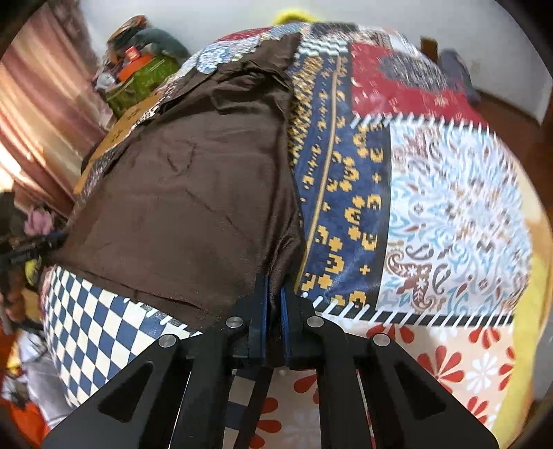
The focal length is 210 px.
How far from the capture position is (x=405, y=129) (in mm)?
129

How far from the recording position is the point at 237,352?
66 millimetres

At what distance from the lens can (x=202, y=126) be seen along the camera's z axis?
207mm

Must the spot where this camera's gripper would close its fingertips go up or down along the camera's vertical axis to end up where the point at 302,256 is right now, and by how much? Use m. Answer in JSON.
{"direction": "up", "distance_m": 0.021}

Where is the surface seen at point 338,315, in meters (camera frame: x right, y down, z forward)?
(0.037, 0.047, 0.105)

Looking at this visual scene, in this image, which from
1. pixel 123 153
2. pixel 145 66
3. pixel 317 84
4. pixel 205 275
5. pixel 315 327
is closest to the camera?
pixel 315 327

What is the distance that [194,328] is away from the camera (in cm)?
12.2

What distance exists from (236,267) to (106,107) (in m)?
2.079

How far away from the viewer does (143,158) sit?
8.98 inches

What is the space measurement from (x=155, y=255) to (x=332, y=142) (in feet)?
0.536

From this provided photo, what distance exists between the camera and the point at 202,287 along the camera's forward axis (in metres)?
0.129

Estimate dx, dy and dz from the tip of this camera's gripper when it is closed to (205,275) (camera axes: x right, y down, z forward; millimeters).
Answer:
(-42, -7, 2)

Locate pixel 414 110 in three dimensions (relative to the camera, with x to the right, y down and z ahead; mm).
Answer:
(125, -102, 131)

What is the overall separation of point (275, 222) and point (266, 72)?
0.181 meters

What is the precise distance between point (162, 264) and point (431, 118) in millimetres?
245

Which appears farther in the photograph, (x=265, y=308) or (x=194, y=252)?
(x=194, y=252)

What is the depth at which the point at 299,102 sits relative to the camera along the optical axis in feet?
0.598

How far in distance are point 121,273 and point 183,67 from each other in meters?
0.786

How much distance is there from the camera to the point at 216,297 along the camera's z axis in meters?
0.124

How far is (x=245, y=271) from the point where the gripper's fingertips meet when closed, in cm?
2.0

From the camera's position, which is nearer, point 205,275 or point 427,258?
point 427,258

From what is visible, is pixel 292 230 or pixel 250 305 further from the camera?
pixel 292 230

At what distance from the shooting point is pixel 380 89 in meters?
0.156

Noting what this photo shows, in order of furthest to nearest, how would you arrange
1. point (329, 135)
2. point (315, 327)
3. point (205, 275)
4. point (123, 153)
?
point (123, 153), point (329, 135), point (205, 275), point (315, 327)

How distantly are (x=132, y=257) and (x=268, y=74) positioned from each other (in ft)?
0.762

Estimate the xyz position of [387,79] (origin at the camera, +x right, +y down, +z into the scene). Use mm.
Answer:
(127, -161, 161)

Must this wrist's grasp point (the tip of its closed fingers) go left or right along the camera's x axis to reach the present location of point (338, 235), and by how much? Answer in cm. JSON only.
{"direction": "right", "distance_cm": 4.0}
